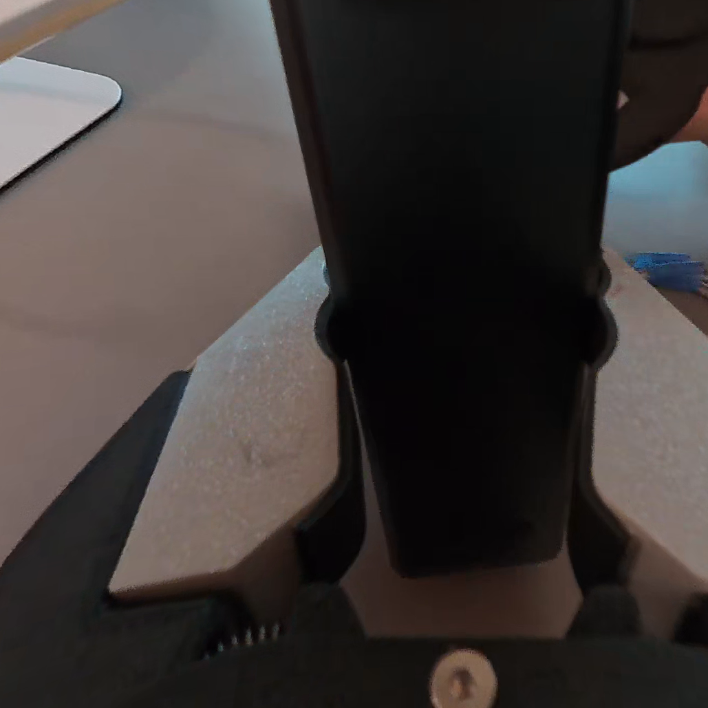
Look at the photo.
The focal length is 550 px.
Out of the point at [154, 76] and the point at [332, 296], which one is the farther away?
The point at [154, 76], it's more distant.
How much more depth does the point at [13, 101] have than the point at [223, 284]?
Roughly 9.8 cm.
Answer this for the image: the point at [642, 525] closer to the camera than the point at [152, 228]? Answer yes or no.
yes
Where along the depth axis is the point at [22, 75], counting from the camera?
Its depth is about 37.2 cm.
